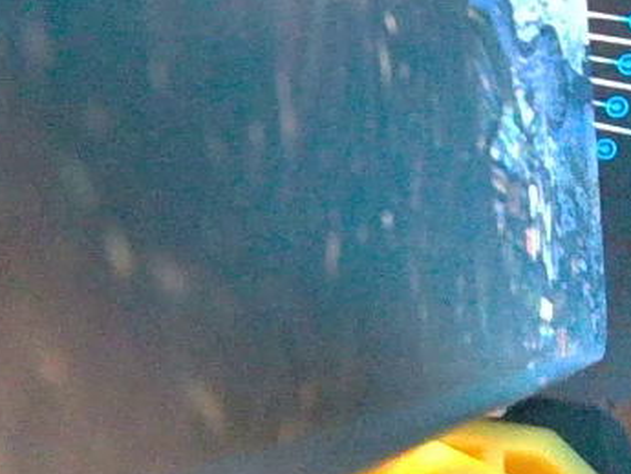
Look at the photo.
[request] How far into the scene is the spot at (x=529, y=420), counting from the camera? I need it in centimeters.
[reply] I'd say 11.6 cm.
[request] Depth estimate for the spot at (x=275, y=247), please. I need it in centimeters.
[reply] 6.2 cm.
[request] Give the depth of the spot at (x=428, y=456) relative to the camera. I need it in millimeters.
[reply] I'd estimate 79 mm.
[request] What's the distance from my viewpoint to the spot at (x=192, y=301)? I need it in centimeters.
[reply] 5.5 cm from the camera.
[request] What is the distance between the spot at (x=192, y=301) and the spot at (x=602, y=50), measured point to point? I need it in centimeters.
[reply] Roughly 64.4 cm.
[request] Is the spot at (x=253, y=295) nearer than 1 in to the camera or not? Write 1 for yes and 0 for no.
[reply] 0
